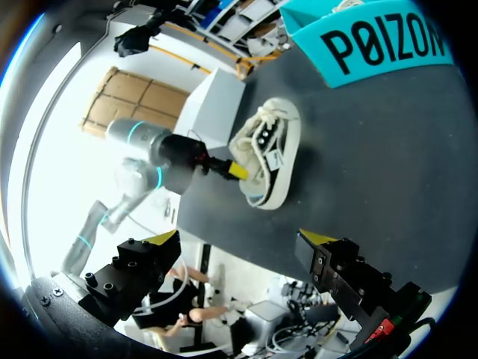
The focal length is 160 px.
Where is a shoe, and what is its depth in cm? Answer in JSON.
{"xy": [264, 146], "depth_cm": 27.9}
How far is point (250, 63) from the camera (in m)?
1.996
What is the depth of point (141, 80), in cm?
128.1
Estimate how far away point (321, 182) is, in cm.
25.2
